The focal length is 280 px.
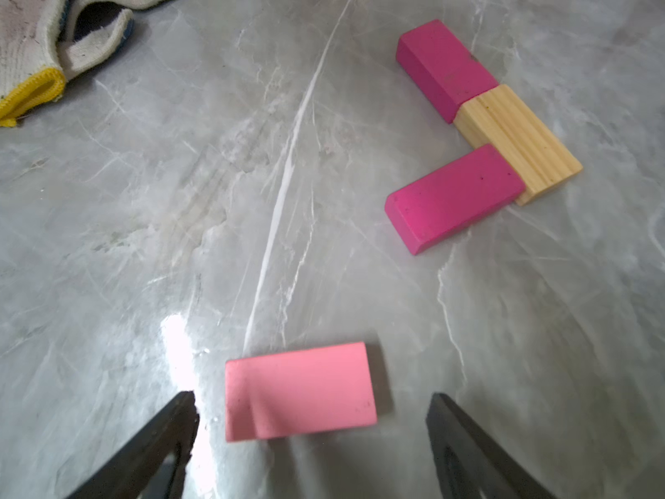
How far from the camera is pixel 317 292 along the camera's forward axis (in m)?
0.14

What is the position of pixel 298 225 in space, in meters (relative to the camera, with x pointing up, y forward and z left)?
(0.012, 0.153, 0.019)

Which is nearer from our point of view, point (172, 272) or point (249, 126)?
point (172, 272)

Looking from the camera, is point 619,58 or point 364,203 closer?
point 364,203

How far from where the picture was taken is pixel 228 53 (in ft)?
0.65

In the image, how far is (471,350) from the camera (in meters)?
0.13

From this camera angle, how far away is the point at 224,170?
0.541 feet

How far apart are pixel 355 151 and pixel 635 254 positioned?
0.14 meters

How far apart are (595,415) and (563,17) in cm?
22.7

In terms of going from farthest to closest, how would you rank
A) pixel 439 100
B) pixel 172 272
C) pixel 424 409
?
pixel 439 100 > pixel 172 272 > pixel 424 409

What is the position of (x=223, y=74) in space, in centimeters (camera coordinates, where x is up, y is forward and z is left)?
(11.4, 19.1, 7.7)

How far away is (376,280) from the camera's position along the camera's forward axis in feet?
0.47

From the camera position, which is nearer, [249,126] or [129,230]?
[129,230]

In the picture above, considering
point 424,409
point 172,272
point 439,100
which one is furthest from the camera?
point 439,100

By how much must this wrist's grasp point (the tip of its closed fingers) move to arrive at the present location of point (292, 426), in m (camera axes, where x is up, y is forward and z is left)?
(-0.014, 0.014, 0.009)

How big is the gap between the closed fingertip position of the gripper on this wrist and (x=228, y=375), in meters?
0.04

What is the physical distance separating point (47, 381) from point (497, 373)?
21.2cm

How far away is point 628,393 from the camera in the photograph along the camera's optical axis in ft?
0.41

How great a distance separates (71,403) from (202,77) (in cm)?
19.5

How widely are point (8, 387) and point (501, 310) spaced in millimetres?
241

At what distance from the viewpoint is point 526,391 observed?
12.6 centimetres

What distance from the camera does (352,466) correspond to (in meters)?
0.12

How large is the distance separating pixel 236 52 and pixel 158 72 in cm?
5.8

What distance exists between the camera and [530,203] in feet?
0.51

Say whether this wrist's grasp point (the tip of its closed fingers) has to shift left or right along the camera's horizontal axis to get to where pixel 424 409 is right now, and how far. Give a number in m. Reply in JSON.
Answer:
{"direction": "right", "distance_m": 0.045}

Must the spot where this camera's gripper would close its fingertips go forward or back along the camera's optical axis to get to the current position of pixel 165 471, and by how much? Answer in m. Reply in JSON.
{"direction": "back", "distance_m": 0.017}

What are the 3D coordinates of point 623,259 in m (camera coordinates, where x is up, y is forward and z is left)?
(-0.004, 0.145, -0.139)
